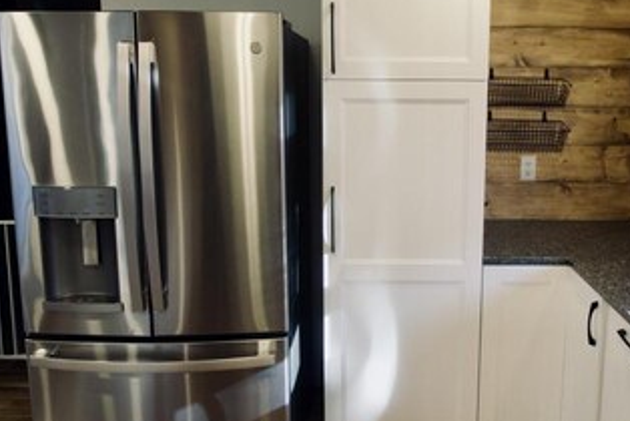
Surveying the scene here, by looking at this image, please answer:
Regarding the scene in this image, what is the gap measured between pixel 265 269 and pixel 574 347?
114 cm

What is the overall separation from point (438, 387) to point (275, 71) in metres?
1.34

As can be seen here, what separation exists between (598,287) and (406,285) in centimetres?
68

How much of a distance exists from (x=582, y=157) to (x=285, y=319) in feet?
4.98

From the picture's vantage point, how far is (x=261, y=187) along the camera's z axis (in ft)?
6.18

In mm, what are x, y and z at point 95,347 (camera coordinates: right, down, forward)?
(-729, 455, 2067)

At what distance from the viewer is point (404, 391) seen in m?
2.19

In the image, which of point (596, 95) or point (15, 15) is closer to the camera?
point (15, 15)

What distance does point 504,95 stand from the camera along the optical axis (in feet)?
7.81

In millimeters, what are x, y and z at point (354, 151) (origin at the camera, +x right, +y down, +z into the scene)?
(151, -219, 1995)

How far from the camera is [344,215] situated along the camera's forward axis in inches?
81.0

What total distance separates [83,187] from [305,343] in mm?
1304

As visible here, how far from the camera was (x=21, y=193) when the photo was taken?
1953mm

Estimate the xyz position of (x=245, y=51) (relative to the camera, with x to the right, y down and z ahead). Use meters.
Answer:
(-0.21, -0.51, 1.78)

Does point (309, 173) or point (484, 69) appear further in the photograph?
point (309, 173)

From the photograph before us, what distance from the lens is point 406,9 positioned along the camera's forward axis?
1865 mm

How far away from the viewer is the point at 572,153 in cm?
242

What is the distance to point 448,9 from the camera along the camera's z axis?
1.85 m

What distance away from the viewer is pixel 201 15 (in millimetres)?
1757

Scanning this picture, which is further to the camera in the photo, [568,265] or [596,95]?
[596,95]

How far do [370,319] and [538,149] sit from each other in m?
1.10
